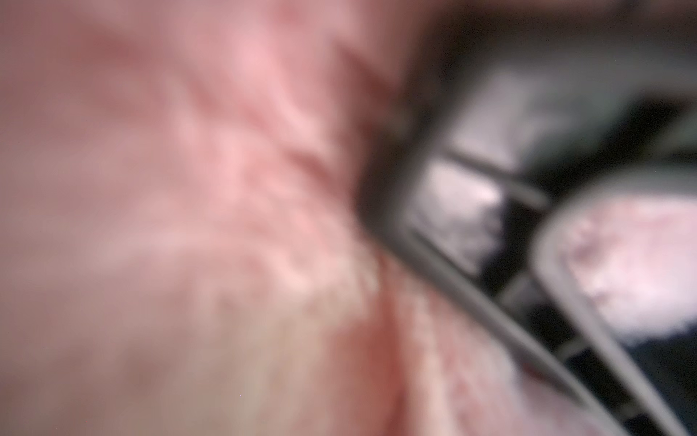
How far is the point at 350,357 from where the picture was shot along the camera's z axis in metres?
0.07

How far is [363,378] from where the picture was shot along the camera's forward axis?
0.216ft

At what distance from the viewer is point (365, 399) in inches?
2.50

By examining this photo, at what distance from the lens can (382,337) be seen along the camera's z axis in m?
0.07

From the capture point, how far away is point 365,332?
7.0cm

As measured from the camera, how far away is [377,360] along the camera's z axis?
68 mm
